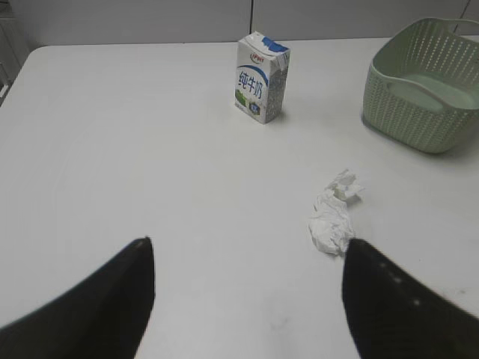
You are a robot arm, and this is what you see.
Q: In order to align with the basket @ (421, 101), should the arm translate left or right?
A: right
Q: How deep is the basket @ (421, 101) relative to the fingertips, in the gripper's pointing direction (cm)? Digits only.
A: 34.7
